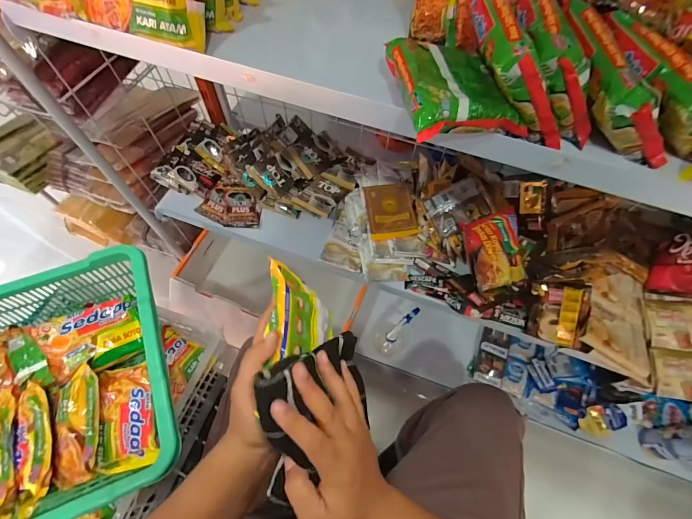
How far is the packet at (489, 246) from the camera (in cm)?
62.2
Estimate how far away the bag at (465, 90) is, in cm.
32.4
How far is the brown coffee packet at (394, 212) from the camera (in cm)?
67.7
